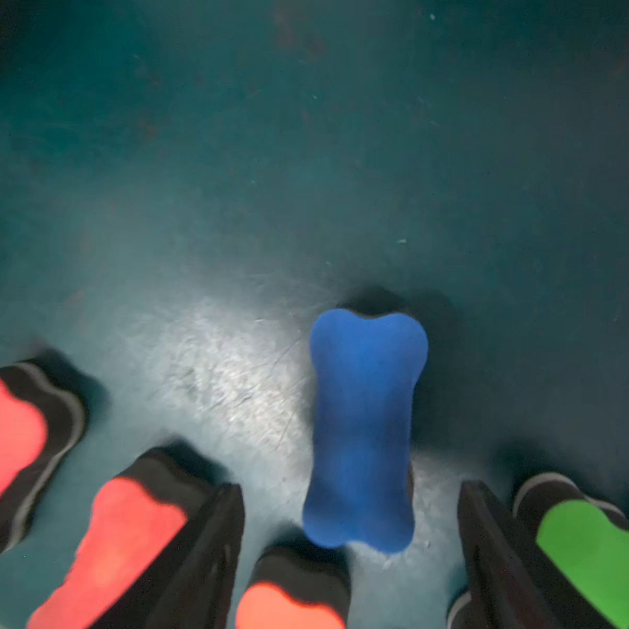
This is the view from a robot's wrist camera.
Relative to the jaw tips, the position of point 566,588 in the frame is lower.
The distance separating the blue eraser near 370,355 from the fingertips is 4 cm.
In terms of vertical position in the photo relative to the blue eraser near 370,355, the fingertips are further down.
